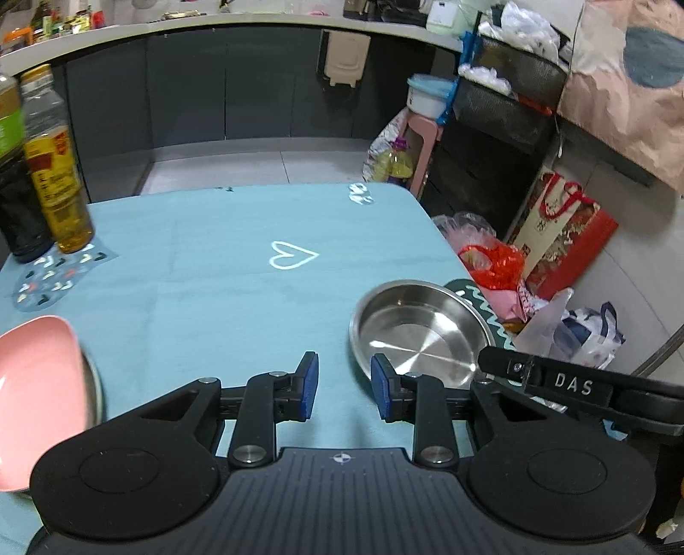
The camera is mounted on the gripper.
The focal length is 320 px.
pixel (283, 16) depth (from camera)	106cm
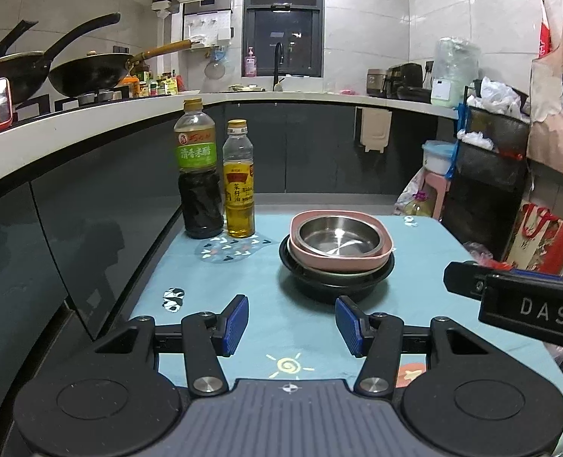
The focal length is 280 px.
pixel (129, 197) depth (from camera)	58cm
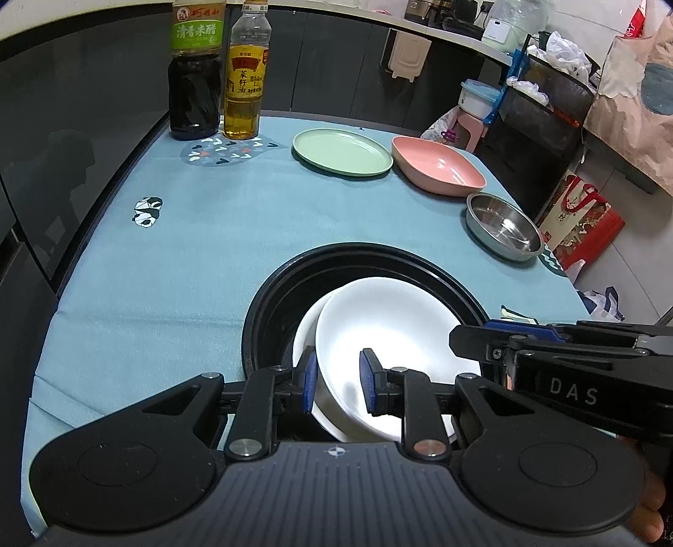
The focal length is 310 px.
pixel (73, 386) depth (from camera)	16cm
